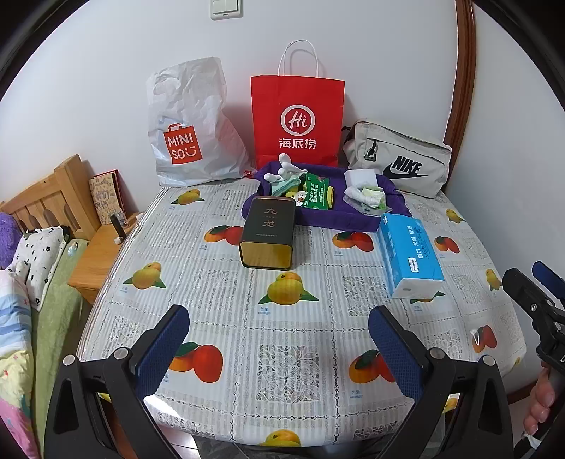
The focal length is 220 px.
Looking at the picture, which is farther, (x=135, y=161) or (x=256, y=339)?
(x=135, y=161)

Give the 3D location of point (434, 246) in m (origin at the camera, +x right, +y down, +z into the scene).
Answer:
(0.348, 0.003, 0.393)

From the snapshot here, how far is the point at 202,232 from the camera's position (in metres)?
0.42

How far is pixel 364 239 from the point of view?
16.05 inches

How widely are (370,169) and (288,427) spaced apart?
0.60 meters

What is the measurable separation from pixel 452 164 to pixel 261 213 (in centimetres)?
79.5

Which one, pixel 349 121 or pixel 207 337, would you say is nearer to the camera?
pixel 207 337

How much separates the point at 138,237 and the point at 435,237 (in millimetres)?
672

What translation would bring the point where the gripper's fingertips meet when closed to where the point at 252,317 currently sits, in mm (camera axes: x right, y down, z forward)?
(-37, 67, 163)

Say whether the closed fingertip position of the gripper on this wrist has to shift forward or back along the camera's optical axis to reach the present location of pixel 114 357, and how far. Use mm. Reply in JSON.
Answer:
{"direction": "back", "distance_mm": 73}

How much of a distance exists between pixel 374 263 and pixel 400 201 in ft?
0.67

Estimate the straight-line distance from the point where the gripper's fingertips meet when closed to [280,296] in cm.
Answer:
19.5

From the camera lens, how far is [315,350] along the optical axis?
10.21 inches

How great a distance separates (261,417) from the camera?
197 mm

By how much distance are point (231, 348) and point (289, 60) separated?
0.69 metres

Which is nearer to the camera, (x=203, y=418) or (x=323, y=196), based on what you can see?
(x=203, y=418)

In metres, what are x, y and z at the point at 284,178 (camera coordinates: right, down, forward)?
(0.013, -0.151, 0.471)

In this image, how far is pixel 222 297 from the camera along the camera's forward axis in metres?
0.31

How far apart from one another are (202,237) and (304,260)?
0.662 ft

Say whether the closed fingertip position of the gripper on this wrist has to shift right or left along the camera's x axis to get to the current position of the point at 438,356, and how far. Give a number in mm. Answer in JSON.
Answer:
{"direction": "right", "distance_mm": 63}

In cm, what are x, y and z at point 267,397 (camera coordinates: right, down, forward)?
(-1.4, 18.3, 21.5)

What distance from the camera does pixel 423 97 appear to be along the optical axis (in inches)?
19.35

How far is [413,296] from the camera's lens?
30.5 centimetres

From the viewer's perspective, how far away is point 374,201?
425 millimetres

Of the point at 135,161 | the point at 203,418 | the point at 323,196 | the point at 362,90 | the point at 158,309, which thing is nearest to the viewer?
the point at 203,418

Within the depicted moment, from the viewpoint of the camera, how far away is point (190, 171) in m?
0.49

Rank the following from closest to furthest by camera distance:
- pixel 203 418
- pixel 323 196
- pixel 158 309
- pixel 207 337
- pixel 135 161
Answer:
pixel 203 418
pixel 207 337
pixel 158 309
pixel 323 196
pixel 135 161
